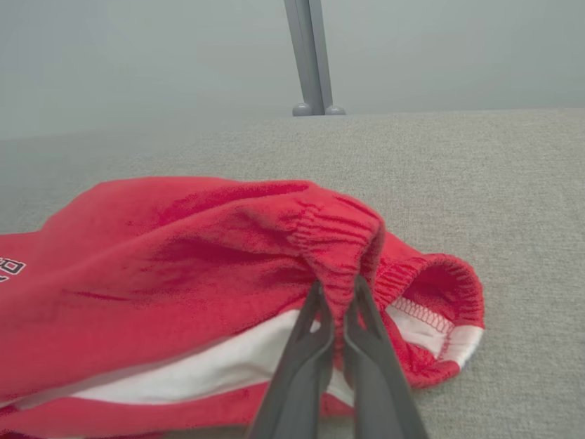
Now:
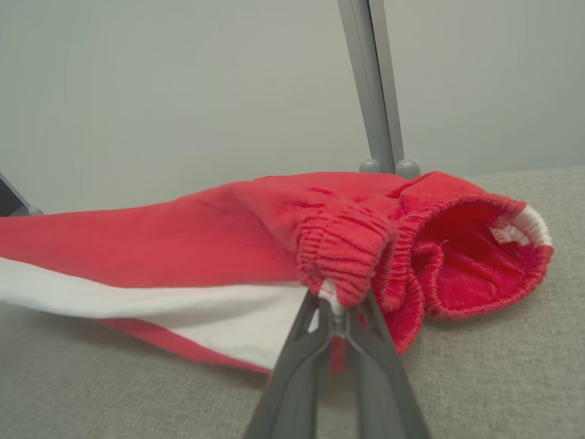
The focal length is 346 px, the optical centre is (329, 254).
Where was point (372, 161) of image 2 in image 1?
[305, 105]
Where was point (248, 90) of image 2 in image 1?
[184, 22]
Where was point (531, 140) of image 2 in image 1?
[438, 97]
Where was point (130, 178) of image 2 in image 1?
[55, 106]
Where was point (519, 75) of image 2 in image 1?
[429, 36]
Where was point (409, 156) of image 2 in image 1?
[337, 102]
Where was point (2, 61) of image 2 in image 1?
out of view
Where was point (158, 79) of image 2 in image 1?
[88, 1]
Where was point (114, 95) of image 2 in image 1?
[39, 14]
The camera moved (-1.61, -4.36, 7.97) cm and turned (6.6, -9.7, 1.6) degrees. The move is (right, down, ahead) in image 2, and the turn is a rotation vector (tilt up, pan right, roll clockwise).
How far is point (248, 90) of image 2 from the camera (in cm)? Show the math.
In image 1: (184, 22)
Lens distortion: small
With the camera's turn undone = (184, 22) rotated by (-6.6, 9.7, -1.6) degrees = (251, 89)
Shift in x = 251 − 248 = 3 px, too small to triangulate
Depth ≈ 58.1 cm
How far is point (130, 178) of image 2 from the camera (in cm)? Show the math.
In image 1: (55, 106)
Lens distortion: too large to triangulate
Depth ≈ 79.4 cm
